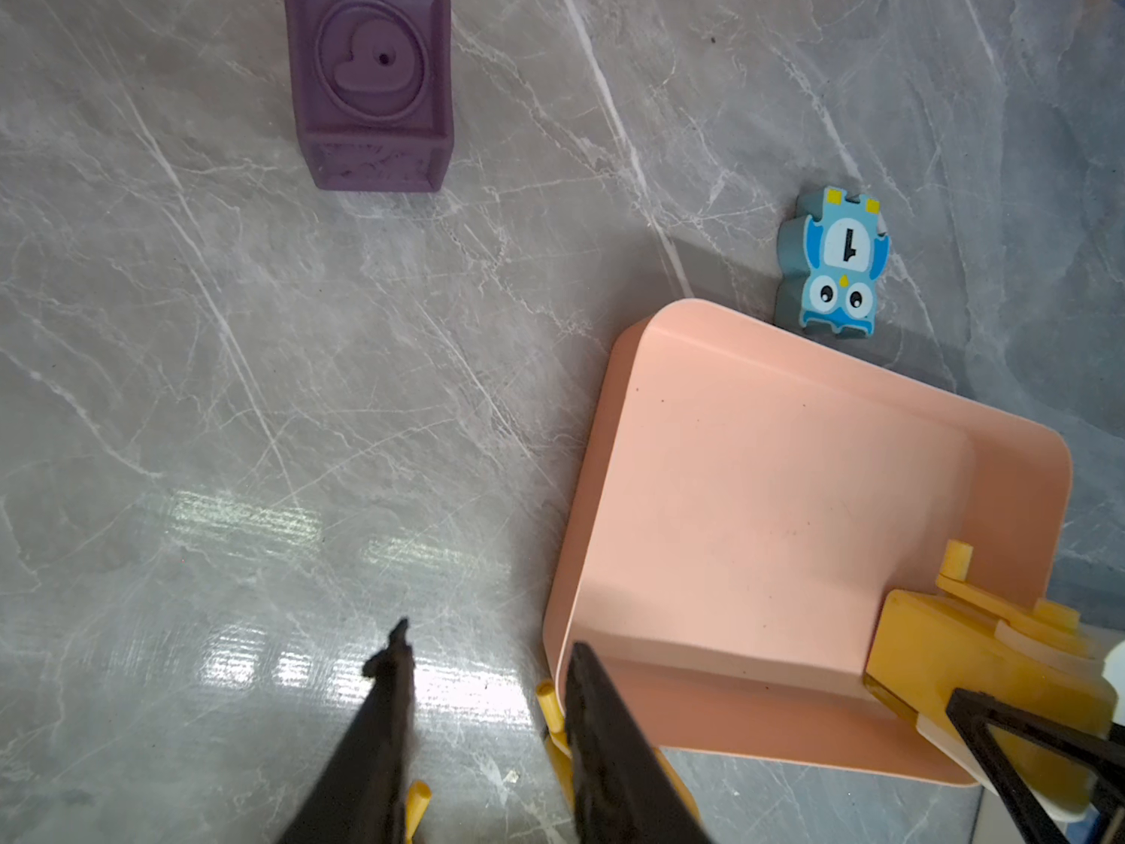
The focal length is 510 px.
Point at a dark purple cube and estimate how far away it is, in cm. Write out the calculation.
Location: (368, 24)
Endpoints: (291, 78), (450, 75)
Apparent span = sqrt((450 - 291)**2 + (78 - 75)**2) = 159 px
Actual span ~ 5.4 cm
Depth = focal length * actual span / apparent span = 510 * 5.4 / 159 = 17.3 cm
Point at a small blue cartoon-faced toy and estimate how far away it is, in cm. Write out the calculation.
Location: (835, 244)
Endpoints: (778, 255), (886, 265)
Apparent span = sqrt((886 - 778)**2 + (265 - 255)**2) = 108 px
Actual span ~ 5.7 cm
Depth = focal length * actual span / apparent span = 510 * 5.7 / 108 = 26.9 cm
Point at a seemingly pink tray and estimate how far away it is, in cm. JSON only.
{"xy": [784, 475], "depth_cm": 28.1}
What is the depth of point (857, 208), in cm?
26.4
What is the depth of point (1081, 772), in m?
0.219
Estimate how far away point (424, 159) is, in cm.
20.0
